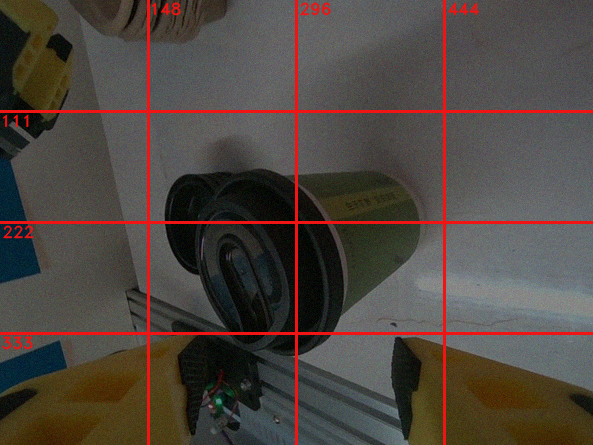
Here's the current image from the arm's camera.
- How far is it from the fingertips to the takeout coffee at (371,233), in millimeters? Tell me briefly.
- Distance from the claw tips to the takeout coffee at (371,233) is estimated at 88 millimetres.
